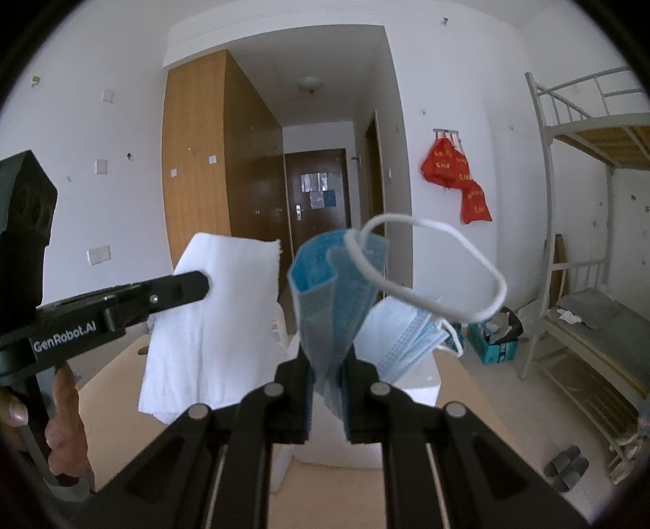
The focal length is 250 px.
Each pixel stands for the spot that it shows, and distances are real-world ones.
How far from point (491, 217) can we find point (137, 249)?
98.30 inches

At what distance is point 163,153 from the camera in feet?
4.919

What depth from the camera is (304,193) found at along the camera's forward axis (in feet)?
12.915

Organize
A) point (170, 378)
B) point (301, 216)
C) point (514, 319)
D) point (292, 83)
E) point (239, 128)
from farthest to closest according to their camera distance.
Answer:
point (301, 216) > point (292, 83) > point (239, 128) > point (514, 319) > point (170, 378)

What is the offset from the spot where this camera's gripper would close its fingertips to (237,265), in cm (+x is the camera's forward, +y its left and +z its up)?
(2.4, 5.7, 4.4)

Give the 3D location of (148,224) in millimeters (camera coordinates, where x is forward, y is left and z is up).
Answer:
(1443, 1272, 379)

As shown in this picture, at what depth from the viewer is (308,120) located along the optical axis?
343.3 centimetres

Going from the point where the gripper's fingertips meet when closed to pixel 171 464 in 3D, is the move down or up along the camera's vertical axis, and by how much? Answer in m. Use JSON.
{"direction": "down", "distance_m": 0.017}

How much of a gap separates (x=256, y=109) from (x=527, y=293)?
3.227 meters

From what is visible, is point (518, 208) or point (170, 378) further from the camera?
point (518, 208)

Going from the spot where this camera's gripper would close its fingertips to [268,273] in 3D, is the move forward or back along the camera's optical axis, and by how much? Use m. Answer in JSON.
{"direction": "forward", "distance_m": 0.031}

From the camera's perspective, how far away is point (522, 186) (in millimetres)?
1402

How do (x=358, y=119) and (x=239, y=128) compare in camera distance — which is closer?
(x=239, y=128)

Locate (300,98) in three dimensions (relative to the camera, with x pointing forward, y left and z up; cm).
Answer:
(256.9, 31.5, 226.1)

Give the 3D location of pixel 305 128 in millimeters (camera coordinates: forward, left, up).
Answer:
(3629, 333, 2467)

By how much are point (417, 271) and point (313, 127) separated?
3.259m

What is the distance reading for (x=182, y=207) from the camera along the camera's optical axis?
64.03 inches

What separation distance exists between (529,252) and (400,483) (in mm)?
2261

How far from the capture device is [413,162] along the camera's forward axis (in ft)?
4.684

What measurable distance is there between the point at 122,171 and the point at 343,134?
3.437 meters

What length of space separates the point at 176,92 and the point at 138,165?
0.739 metres

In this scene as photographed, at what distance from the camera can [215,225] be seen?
5.461 ft

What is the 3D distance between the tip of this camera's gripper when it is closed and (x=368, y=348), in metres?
0.028

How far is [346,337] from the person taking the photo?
8.6 cm

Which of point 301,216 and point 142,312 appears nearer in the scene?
point 142,312

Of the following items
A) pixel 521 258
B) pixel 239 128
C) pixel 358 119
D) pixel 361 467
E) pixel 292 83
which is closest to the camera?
pixel 361 467

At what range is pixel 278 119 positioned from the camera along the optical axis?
126.95 inches
